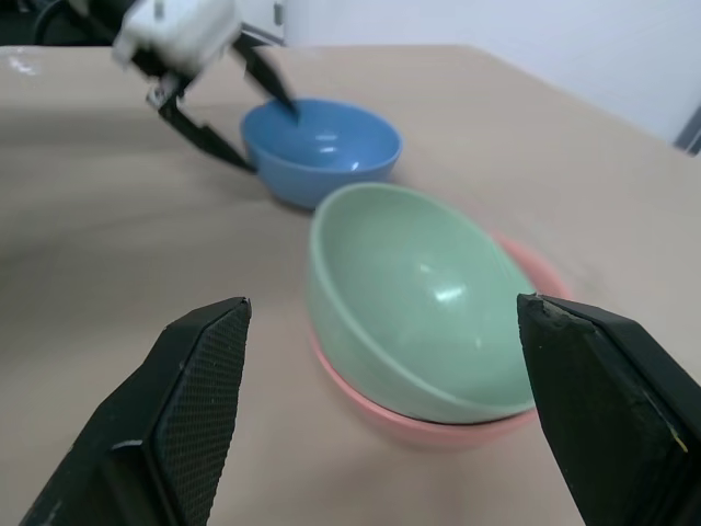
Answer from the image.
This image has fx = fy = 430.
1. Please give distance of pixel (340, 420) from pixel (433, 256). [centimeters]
11.1 centimeters.
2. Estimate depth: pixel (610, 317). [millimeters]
75 millimeters.
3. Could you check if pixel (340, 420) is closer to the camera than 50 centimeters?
Yes.
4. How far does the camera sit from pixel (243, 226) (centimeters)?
32.7 centimeters.
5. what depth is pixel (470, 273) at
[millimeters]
259 millimeters.
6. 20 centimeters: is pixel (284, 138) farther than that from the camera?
Yes.
